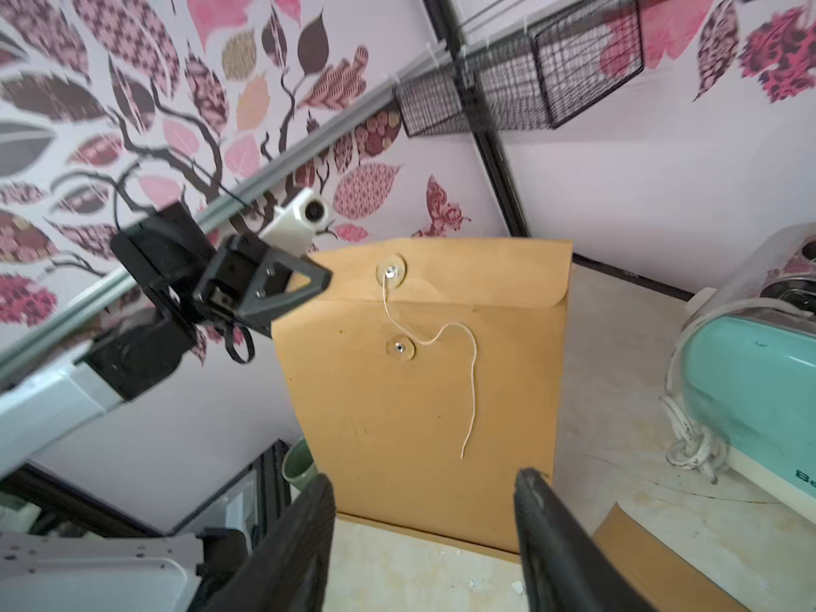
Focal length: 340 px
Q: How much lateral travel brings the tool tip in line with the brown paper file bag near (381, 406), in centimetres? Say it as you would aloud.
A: Four centimetres left.
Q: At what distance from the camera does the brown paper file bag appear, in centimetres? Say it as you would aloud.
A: Twenty-eight centimetres.
